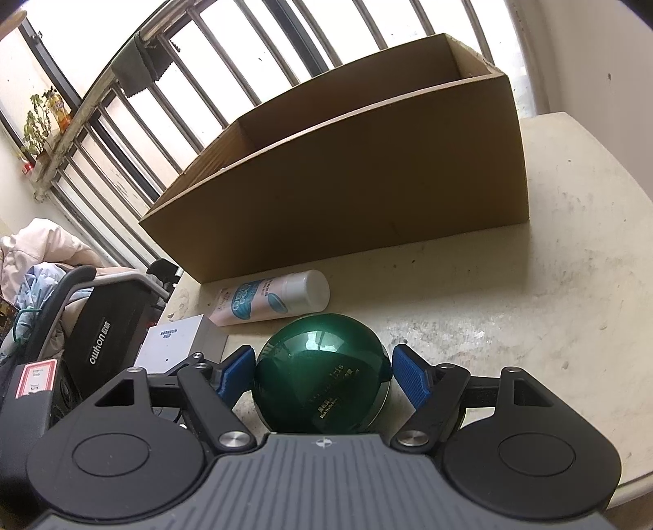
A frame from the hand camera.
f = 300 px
[request] What's the range from the camera to the surface at (214, 171)? Tell me briefly.
[reply] Maybe 40.8 cm.
[request] Of the two, the surface at (212, 93) and the surface at (132, 263), which one is farther back? Tell me briefly.
[reply] The surface at (132, 263) is the more distant one.
[request] What distance is the surface at (343, 85) from the camera at? Tell me briefly.
[reply] The depth is 38.6 cm.
[request] I want to know how far the surface at (107, 183) is from the camera. Tell me briefly.
[reply] Estimated at 94.6 cm.
[request] Is the surface at (145, 80) less than 100 cm out from the lens? True or false?
[reply] True
[request] i need the depth for the surface at (214, 49)
Tell me briefly.
[reply] It's 61.3 cm away.
